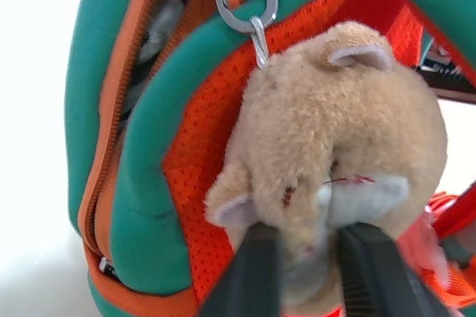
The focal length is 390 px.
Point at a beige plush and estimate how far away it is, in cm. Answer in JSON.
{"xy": [338, 142], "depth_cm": 8.3}
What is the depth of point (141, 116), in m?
0.094
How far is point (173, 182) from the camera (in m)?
0.106
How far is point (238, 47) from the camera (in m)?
0.090
